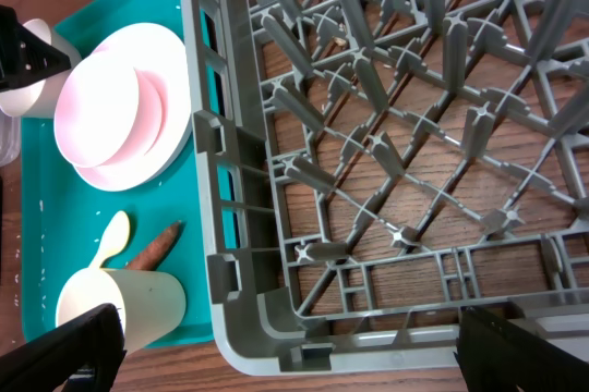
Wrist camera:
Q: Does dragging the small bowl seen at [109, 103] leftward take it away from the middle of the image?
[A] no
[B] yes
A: [B]
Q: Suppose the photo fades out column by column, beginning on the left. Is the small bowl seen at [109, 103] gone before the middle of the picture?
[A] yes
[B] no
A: [A]
